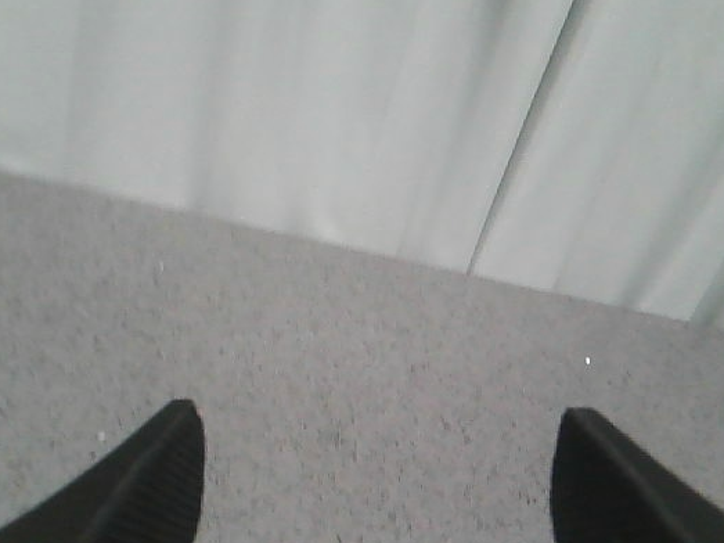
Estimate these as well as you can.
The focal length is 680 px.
The distance from the camera to the spot at (656, 492) is 0.09 m.
Looking at the spot at (184, 338) and the spot at (407, 49), what sits nearer the lens is the spot at (184, 338).
Relative to the camera, the spot at (344, 24) sits at a depth of 0.53 m.
The distance from the camera to the spot at (537, 373) exceeds that to the spot at (377, 510) by 0.17 m.
The spot at (594, 316) sits 0.65 m from the camera.
